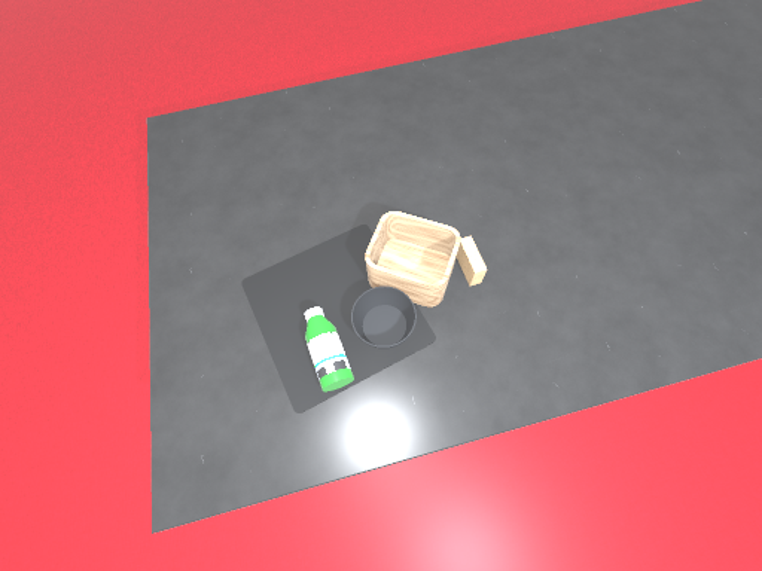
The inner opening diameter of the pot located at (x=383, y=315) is 9.9 centimetres.
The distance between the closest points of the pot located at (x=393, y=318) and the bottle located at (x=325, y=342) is 2.9 centimetres.
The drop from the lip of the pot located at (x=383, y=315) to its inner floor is 4.6 centimetres.
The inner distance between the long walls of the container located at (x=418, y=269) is 10.0 centimetres.
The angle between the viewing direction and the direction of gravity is 25 deg.
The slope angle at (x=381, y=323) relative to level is 0 deg.
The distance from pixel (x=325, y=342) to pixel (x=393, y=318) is 12.8 centimetres.
